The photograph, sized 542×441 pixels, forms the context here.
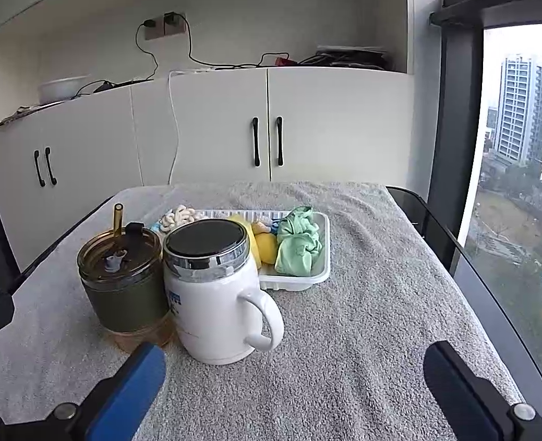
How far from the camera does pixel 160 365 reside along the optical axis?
0.104 m

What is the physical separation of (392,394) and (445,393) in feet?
0.648

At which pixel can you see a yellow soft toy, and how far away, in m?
[264,246], 0.430 m

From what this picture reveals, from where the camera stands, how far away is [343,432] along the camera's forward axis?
0.210m

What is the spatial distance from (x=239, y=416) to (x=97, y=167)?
2.961ft

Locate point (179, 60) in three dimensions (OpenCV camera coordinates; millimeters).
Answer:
(-368, -639, 1119)

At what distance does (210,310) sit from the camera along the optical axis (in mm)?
257

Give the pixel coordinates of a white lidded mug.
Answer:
(219, 293)

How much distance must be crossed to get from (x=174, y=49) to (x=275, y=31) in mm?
398

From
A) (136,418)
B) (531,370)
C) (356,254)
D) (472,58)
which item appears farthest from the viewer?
(472,58)

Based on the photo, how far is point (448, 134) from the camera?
0.719 m

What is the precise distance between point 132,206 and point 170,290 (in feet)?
1.658

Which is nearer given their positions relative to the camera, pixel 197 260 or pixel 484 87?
pixel 197 260

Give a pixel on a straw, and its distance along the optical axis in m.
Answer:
[118,218], 0.261 m

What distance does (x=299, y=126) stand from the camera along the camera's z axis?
2.671 ft

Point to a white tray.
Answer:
(322, 275)

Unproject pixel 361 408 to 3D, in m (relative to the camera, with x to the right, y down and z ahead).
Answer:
(0.076, 0.159, 0.230)

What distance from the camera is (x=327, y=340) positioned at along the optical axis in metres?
0.311

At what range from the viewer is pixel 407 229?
53.3 cm

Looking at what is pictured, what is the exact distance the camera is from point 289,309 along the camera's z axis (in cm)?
35.9

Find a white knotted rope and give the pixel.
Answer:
[183,216]

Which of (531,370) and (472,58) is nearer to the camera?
(531,370)
